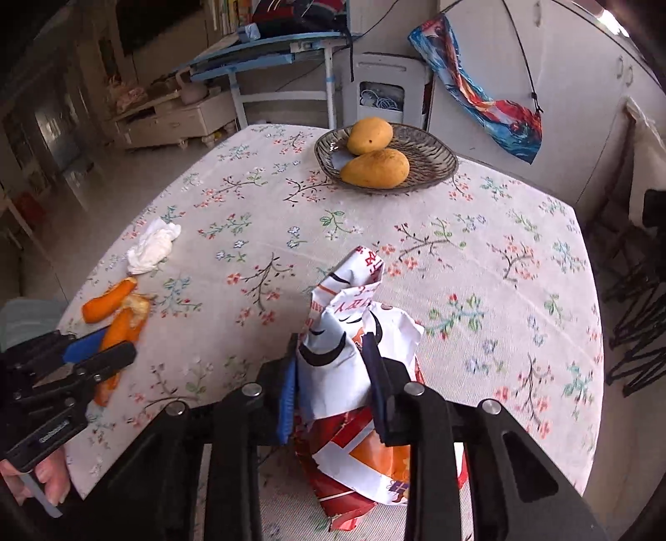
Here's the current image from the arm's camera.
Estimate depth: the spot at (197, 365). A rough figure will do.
Along the camera's viewing axis, the spot at (197, 365) is 0.14 metres out.

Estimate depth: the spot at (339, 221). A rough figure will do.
Along the camera's viewing axis, the spot at (339, 221) is 0.20 metres out.

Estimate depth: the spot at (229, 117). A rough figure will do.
Along the camera's viewing axis, the spot at (229, 117) is 1.22 metres out.

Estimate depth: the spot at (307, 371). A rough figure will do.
Along the camera's viewing axis, the spot at (307, 371) is 0.09 metres out.

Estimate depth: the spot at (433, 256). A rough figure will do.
Along the camera's viewing axis, the spot at (433, 256) is 0.17 metres out.

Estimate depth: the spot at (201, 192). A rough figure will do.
Along the camera's viewing axis, the spot at (201, 192) is 0.24 metres out.

